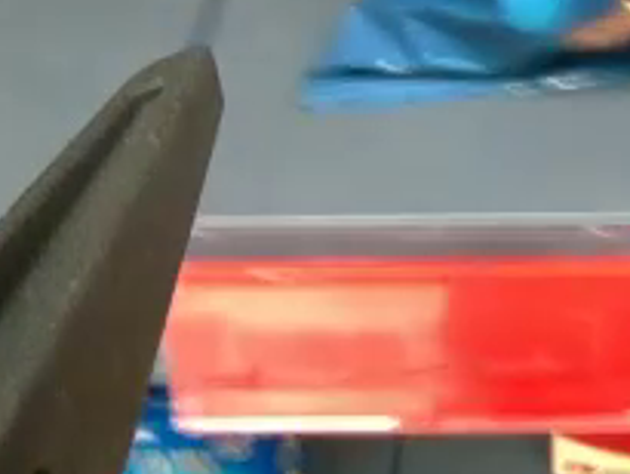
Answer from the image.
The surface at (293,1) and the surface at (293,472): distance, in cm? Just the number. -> 36.6
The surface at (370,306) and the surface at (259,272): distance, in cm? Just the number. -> 2.7
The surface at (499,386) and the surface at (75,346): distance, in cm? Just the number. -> 17.3
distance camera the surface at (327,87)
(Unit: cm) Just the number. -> 26.7
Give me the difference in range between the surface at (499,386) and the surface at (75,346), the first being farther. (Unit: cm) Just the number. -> 15.9
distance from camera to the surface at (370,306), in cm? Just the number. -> 24.1
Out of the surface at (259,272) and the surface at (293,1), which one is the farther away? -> surface at (293,1)
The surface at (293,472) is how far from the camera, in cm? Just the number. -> 60.8
